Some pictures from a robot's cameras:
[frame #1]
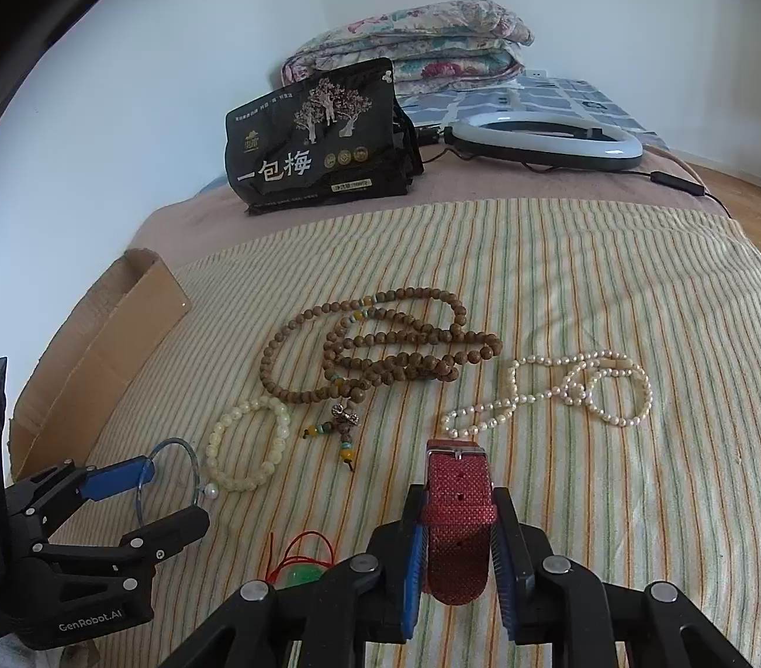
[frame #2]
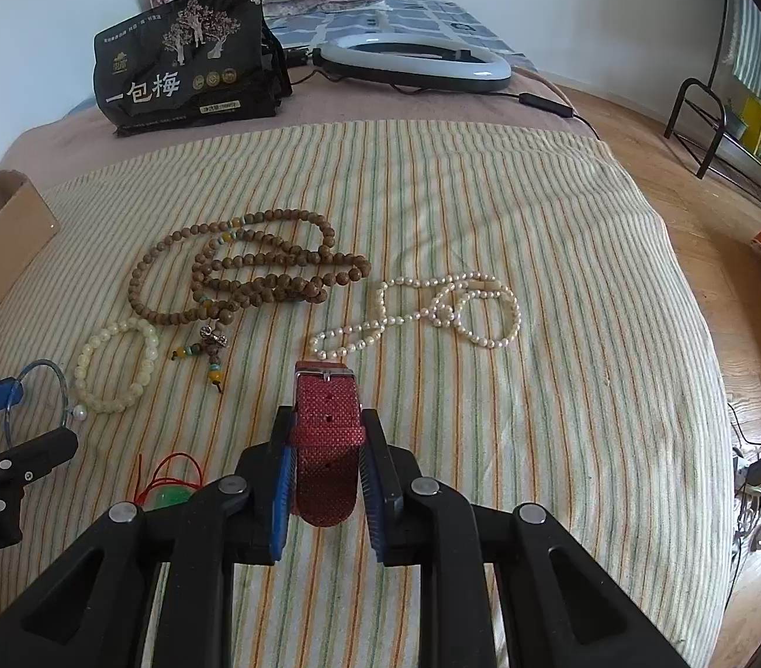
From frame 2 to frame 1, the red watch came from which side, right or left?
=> left
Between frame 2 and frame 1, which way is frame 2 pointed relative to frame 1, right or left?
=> right
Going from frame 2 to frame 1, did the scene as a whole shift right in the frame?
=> yes
